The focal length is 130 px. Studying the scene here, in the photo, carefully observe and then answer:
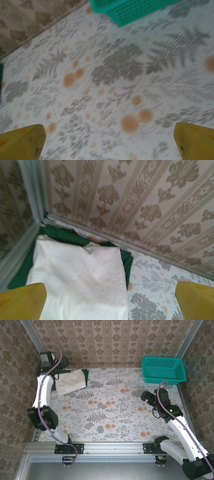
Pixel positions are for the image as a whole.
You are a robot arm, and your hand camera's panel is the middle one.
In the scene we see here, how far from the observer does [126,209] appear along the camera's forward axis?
0.414 meters

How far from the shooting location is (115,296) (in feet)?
1.112

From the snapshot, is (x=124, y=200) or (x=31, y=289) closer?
(x=31, y=289)

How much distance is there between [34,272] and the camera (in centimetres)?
32.8

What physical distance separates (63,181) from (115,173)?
0.160 meters

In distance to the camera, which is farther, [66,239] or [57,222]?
[57,222]

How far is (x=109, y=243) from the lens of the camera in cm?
47.1

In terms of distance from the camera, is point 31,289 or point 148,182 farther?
point 148,182

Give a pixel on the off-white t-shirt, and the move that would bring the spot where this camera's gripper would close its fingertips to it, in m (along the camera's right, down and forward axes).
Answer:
(80, 276), offset (-0.077, 0.066, 0.261)

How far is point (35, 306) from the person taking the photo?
8.3 cm

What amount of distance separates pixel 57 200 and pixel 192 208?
42.4 cm

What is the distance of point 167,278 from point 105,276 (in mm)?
258

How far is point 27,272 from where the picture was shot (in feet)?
1.105

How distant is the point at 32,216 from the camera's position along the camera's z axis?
0.477 m

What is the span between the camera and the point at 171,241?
477 mm

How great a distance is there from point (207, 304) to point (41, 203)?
50.1cm

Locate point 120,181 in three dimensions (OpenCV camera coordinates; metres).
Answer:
(0.032, -0.156, 0.346)

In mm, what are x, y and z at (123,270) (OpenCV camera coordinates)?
(45, 92, 390)
